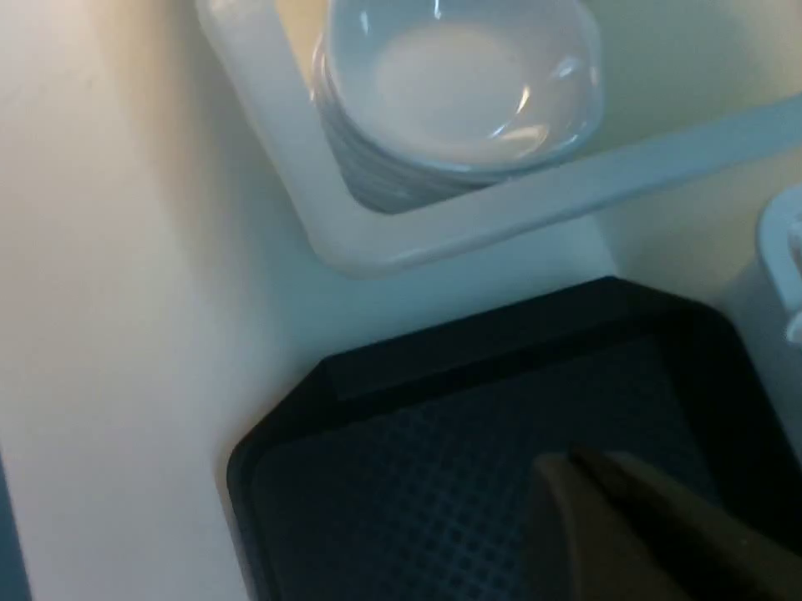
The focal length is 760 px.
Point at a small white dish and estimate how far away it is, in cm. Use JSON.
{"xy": [464, 76], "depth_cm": 36.7}
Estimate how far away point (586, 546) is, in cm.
8.6
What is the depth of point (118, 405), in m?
0.427
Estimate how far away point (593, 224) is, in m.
0.472
